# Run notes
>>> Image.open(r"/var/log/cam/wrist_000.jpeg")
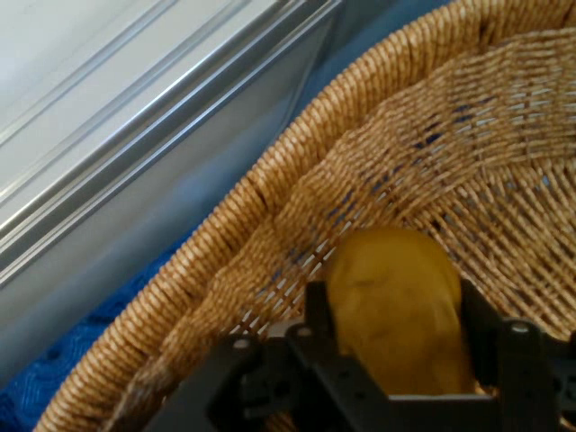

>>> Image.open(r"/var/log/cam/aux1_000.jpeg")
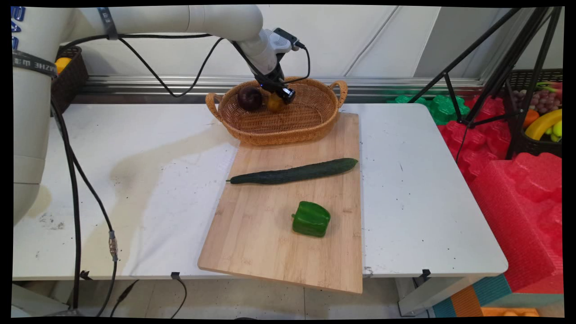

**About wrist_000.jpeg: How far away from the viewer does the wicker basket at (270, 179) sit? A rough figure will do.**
About 7in

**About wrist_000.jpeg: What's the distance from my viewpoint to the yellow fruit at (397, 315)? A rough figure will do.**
About 6in

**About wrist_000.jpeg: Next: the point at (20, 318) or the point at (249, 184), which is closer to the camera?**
The point at (249, 184)

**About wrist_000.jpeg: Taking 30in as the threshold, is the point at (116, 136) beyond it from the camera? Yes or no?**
No

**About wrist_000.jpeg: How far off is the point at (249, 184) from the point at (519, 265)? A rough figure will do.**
About 5in

